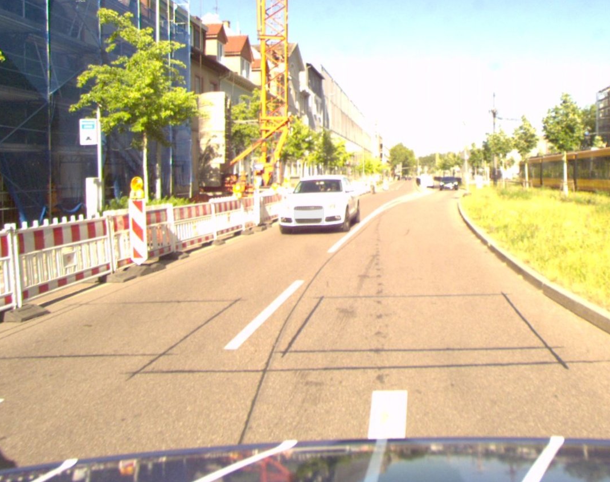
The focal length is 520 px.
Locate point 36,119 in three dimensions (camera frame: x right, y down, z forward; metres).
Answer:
(-7.71, -3.66, 16.32)

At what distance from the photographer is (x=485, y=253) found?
9.93 m

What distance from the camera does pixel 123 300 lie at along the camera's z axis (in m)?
8.17

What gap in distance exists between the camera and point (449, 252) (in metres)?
10.4

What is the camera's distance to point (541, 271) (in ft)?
23.6

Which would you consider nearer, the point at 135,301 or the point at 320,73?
the point at 135,301

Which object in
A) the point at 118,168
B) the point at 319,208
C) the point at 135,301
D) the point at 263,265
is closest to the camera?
the point at 135,301

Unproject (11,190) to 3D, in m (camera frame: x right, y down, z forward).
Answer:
(-7.52, -1.42, 14.91)

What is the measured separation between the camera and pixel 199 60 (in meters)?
29.7

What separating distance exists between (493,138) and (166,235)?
131 feet

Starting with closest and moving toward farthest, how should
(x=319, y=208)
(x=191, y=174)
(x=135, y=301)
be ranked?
(x=135, y=301)
(x=319, y=208)
(x=191, y=174)

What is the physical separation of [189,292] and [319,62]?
6561 cm

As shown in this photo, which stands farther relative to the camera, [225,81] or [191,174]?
[225,81]

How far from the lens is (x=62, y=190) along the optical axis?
17.0 meters

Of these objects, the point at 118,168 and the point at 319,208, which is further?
the point at 118,168

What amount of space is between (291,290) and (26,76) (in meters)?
13.2

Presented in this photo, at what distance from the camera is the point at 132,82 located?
1530 centimetres

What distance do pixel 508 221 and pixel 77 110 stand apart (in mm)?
13304

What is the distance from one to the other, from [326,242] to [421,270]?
490 centimetres

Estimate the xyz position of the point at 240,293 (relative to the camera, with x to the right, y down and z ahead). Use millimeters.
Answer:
(-873, 738, 8088)

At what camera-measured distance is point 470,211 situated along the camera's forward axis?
18.8 metres

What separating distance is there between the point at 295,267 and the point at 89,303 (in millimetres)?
3422

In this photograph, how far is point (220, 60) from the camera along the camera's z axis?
3515cm
